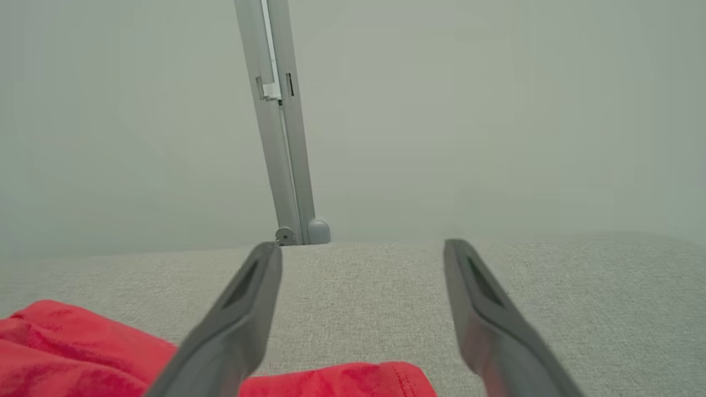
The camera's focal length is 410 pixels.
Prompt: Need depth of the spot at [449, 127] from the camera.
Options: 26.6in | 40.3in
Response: 26.6in

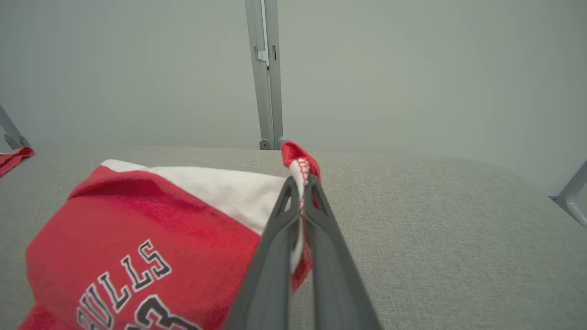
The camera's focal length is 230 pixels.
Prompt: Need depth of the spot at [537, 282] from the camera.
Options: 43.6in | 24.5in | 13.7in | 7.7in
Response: 7.7in

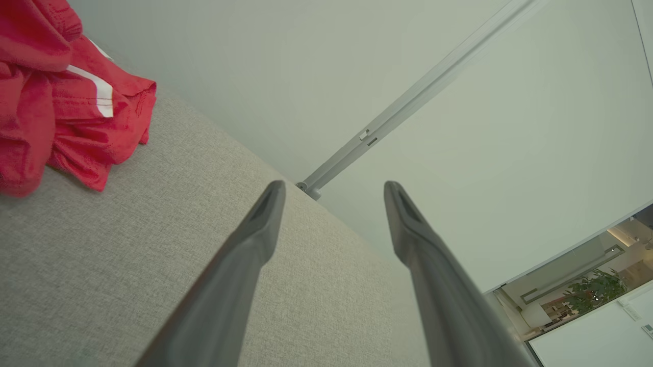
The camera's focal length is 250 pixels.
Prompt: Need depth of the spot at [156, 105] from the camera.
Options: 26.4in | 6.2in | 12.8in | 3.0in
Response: 12.8in

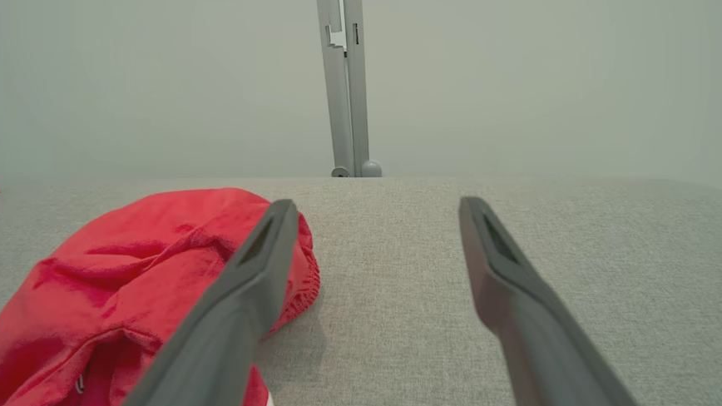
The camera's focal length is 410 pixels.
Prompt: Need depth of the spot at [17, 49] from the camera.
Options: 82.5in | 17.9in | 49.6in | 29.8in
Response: 29.8in

